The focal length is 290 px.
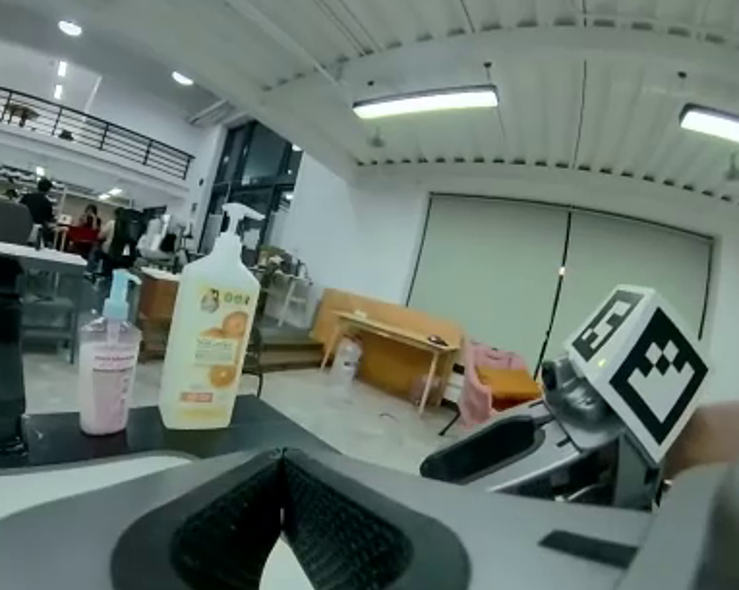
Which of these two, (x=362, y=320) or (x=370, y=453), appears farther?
(x=362, y=320)

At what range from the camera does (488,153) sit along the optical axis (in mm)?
3325

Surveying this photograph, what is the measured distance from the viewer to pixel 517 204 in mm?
3574

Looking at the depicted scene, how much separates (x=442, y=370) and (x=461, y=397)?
0.860 m

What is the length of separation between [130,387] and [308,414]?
214.4 centimetres

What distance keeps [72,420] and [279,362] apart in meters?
2.919

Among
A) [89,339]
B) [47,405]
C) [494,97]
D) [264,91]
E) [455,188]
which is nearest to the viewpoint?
[89,339]

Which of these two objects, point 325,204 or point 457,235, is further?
point 325,204

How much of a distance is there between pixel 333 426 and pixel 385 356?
1.551 meters

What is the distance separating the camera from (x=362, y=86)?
238.8 cm

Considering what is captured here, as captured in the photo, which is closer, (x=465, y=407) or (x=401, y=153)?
(x=465, y=407)

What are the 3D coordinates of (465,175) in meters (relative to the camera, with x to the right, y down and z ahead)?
(1.253, -1.495, 3.692)

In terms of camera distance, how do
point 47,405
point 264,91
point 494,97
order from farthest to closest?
point 264,91, point 494,97, point 47,405

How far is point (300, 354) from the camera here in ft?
11.209

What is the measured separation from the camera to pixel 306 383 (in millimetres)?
2869

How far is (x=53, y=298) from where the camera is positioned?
4.587 feet

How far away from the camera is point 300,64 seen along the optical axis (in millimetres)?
2258

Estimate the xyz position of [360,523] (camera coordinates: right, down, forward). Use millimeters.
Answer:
(1, 57, 63)

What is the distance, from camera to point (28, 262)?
1057 millimetres

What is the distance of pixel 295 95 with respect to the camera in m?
2.592

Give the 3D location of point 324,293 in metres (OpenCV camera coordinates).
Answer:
(-0.639, -0.029, 4.175)

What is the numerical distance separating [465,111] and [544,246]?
177.2 cm

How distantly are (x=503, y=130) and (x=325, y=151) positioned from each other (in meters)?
2.100
